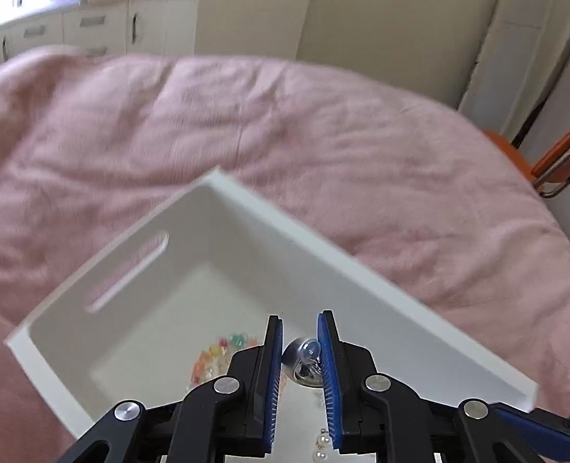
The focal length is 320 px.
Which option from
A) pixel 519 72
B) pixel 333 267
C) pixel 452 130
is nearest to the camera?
pixel 333 267

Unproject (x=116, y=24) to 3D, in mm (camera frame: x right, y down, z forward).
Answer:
(-773, -949, 1091)

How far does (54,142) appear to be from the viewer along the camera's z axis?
1.084ft

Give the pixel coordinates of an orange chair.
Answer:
(569, 150)

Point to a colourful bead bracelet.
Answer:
(221, 351)

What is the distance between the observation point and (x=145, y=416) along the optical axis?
67mm

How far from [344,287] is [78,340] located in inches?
7.23

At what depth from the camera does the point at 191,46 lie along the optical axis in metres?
1.23

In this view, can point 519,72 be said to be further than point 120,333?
Yes

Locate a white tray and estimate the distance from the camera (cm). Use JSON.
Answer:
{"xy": [239, 207], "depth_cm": 21.3}

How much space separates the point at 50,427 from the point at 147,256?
0.16 metres

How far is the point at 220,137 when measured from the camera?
414mm

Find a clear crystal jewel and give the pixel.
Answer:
[303, 354]

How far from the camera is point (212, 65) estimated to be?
0.58 m

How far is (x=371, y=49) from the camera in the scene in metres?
1.11

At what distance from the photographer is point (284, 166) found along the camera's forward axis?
39.6 centimetres

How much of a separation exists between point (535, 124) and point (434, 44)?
0.86m

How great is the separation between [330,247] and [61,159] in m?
0.34

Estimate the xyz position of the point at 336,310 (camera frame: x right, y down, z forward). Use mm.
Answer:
(36, 55, 217)

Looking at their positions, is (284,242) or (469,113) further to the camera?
(469,113)

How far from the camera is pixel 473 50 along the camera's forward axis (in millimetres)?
1116
